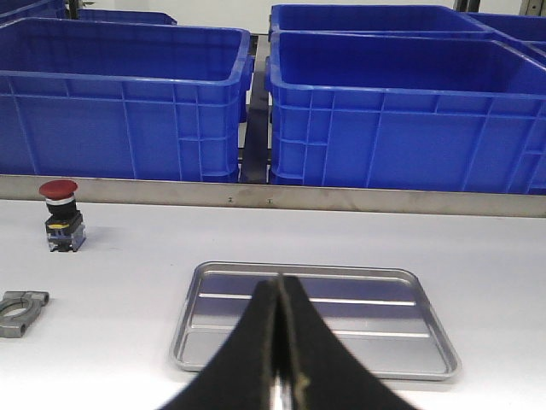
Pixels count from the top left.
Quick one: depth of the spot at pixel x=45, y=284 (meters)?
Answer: approx. 0.432 m
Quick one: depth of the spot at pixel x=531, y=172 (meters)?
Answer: approx. 0.585 m
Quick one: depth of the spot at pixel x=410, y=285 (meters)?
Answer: approx. 0.446 m
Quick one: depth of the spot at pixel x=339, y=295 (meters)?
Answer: approx. 0.429 m
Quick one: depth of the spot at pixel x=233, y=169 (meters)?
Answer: approx. 0.613 m
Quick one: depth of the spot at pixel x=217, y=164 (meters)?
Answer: approx. 0.593 m
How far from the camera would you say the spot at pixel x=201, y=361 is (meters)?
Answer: approx. 0.344 m
